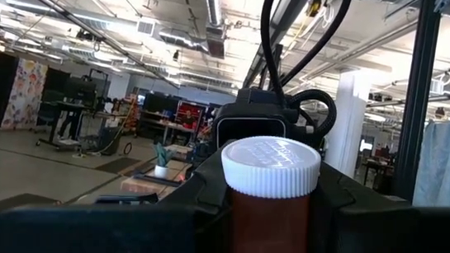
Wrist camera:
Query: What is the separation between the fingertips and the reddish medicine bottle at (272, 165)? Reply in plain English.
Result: 3.6 cm from the fingertips.
